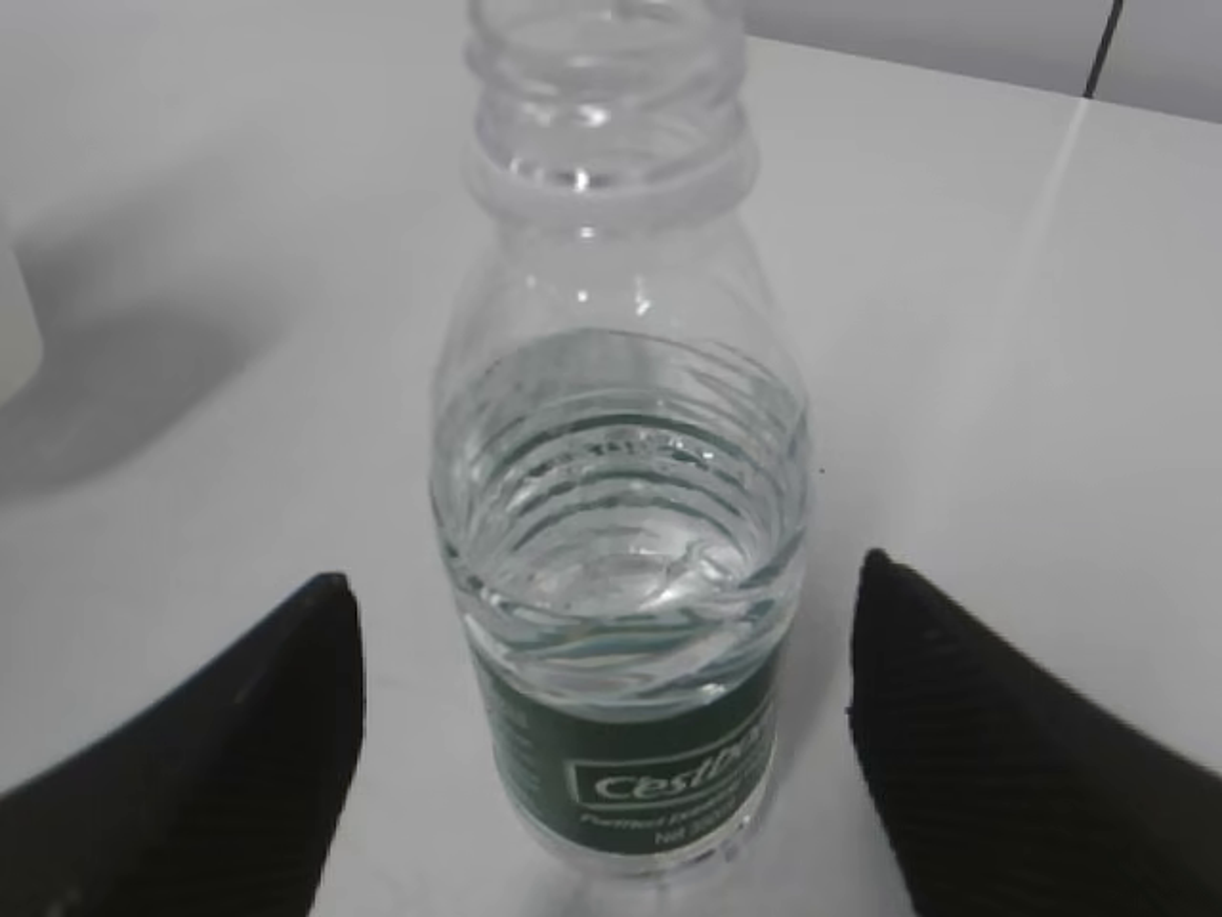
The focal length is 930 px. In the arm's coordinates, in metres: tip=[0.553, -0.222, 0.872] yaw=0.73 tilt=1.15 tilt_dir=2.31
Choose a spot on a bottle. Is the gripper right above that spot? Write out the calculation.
Bottle: pixel (642, 285)
Where the gripper would land: (605, 718)
Offset right in the picture ≈ 0.017 m
Offset up in the picture ≈ 0.212 m
Picture right, in the arm's axes = (cos(yaw), sin(yaw)) = (cos(0.73), sin(0.73)) = (0.745, 0.667)
Picture up, in the arm's axes = (-sin(yaw), cos(yaw)) = (-0.667, 0.745)
Move = offset right × picture right + offset up × picture up = 0.017 × (0.745, 0.667) + 0.212 × (-0.667, 0.745) = (-0.129, 0.169) m
Goal = tip + move = (0.553, -0.222) + (-0.129, 0.169) = (0.424, -0.053) m
Length of the move = √((-0.129)² + 0.169²) = 0.213 m
Lined up (within 0.02 m)? 0.213 ≥ 0.02, so no
